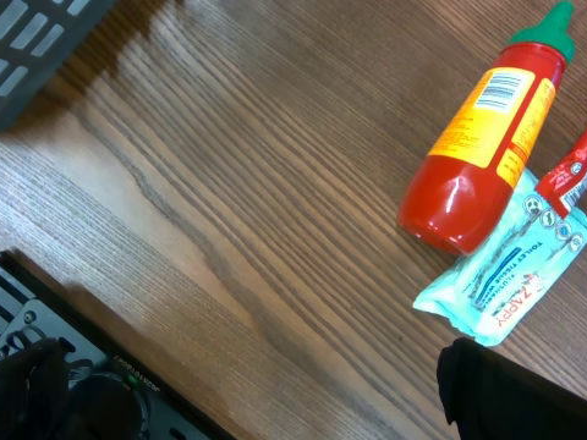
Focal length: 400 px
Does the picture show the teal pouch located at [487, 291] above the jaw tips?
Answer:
yes
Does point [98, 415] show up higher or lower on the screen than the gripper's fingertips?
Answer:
lower
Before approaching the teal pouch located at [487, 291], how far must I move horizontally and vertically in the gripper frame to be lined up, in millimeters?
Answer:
right 164 mm and down 97 mm
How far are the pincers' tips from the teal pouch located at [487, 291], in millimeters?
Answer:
about 249 mm
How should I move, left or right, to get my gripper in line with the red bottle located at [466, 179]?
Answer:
right
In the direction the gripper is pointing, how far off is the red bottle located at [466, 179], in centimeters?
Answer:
about 16.3 cm
